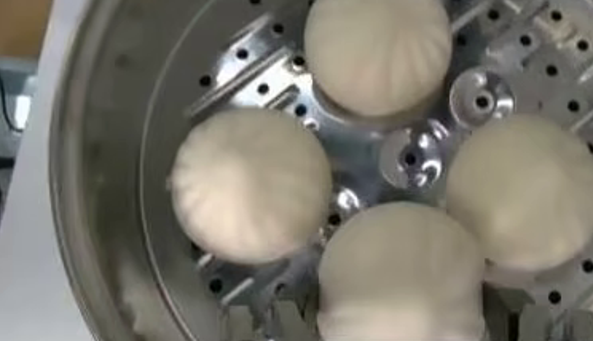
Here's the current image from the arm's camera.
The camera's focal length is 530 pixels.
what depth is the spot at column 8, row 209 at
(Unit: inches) 17.6 inches
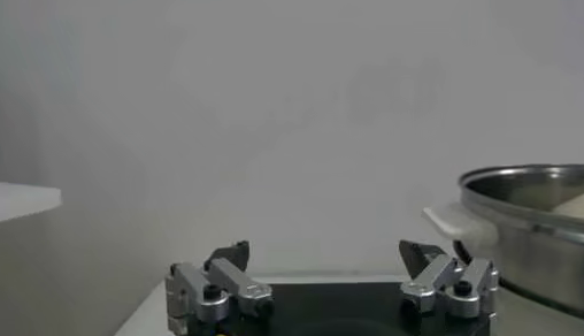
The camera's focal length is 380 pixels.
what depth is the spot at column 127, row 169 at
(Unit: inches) 26.3 inches
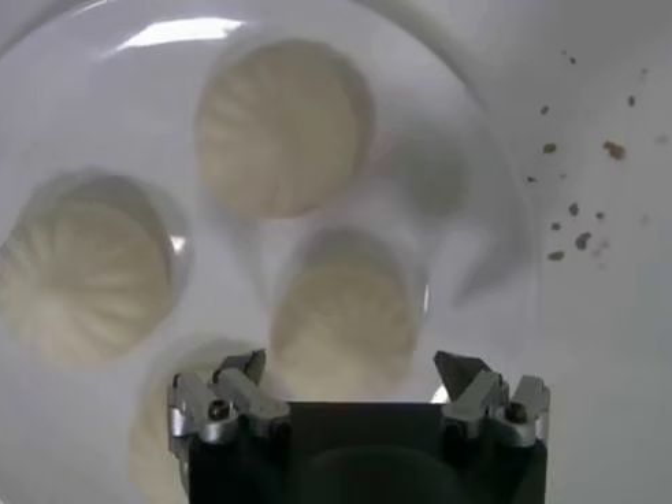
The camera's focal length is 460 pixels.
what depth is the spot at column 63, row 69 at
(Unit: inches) 8.2 inches
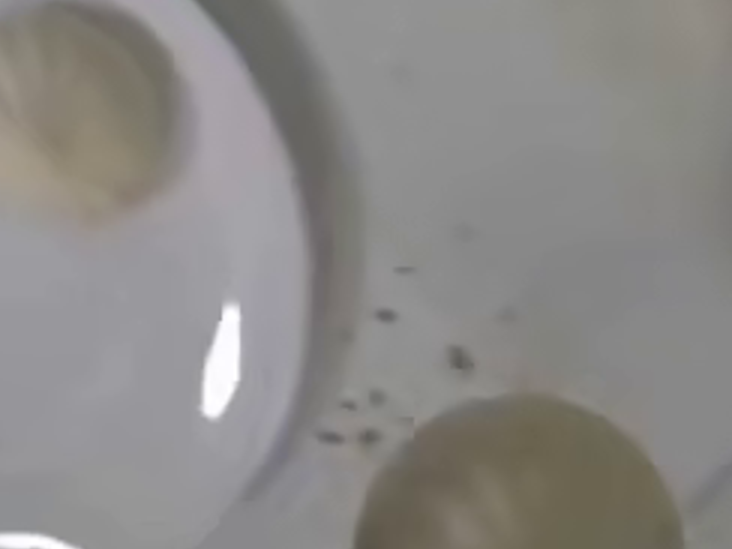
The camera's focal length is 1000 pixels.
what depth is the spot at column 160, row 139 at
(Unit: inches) 15.6 inches
